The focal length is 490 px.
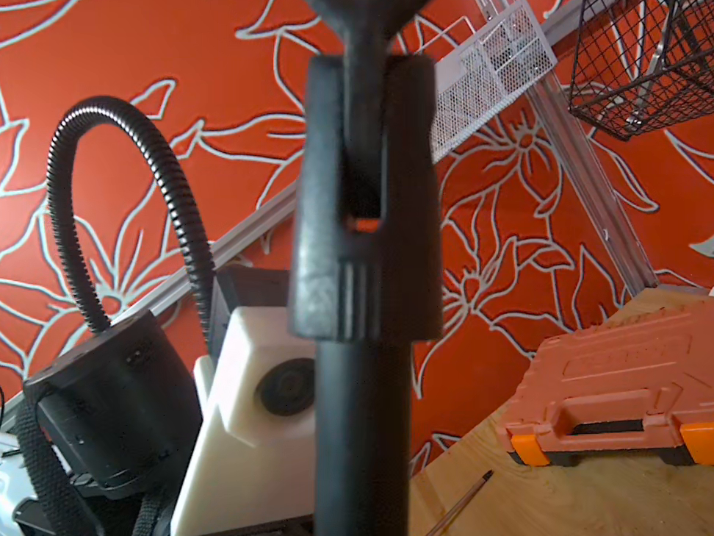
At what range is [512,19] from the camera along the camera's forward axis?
62.7 centimetres

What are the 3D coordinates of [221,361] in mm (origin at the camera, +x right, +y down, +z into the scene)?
(-40, 26, 146)

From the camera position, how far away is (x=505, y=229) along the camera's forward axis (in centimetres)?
79.5

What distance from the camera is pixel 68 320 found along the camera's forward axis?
0.69 meters

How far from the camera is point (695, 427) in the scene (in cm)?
42.9

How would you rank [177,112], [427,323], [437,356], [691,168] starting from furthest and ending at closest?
[437,356]
[177,112]
[691,168]
[427,323]

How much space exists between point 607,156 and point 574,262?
16.0 centimetres

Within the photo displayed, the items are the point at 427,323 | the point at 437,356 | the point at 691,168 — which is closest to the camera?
the point at 427,323

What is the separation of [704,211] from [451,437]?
46.6cm

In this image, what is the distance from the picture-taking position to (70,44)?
676 millimetres

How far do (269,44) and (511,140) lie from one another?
0.38 meters

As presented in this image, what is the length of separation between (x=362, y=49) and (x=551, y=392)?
0.60 meters

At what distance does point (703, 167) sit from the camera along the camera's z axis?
612 millimetres

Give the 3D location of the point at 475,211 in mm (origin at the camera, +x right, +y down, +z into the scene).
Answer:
(187, -80, 786)

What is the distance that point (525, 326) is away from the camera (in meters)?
0.81

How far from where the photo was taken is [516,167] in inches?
31.29

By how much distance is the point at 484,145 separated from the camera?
785 millimetres

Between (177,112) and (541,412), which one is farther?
(177,112)

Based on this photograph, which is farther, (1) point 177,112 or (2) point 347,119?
(1) point 177,112

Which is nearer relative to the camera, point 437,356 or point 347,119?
point 347,119

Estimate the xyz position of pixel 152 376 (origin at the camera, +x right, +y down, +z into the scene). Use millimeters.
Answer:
(-92, 46, 219)

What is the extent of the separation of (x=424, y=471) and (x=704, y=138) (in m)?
0.54

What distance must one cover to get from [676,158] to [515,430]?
0.39 metres
